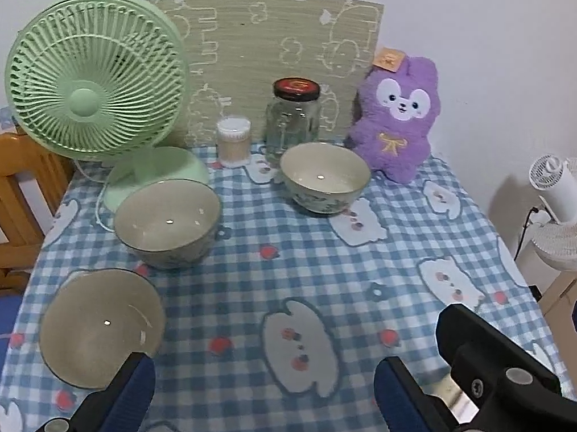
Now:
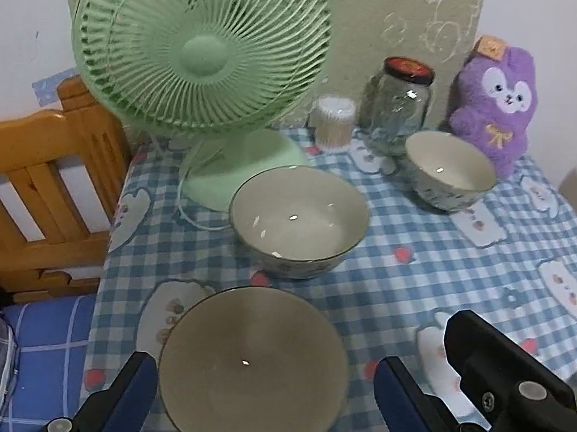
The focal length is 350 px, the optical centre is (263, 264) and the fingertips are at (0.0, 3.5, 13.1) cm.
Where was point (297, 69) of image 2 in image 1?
[155, 106]
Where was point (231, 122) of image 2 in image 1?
[116, 147]
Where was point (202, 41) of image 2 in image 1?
[82, 92]
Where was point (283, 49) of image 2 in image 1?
[140, 92]
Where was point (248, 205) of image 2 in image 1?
[131, 211]
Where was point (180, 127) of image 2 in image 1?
[81, 152]
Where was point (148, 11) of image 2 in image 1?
[53, 66]
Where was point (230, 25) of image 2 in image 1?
[102, 78]
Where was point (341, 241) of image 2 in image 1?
[196, 238]
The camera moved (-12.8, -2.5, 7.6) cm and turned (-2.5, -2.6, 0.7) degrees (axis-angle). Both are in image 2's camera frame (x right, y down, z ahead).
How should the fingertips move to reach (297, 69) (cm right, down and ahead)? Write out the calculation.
Same point in image 1: (155, 106)
Lens distortion: too large to triangulate
Estimated depth ≈ 24.6 cm
Right of the camera ≈ 2.7 cm
Down from the camera ≈ -15.5 cm
From the fingertips = (right, down, depth) − fingertips = (2.7, -15.5, 24.6) − (0.0, 3.5, 13.1) = (2.7, -19.0, 11.5) cm
Between the fingers? no
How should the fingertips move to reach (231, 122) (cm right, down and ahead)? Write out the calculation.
Same point in image 1: (116, 147)
Lens distortion: too large to triangulate
Estimated depth ≈ 29.0 cm
Right of the camera ≈ -2.8 cm
Down from the camera ≈ -12.6 cm
From the fingertips = (right, down, depth) − fingertips = (-2.8, -12.6, 29.0) − (0.0, 3.5, 13.1) = (-2.8, -16.1, 15.9) cm
Between the fingers? no
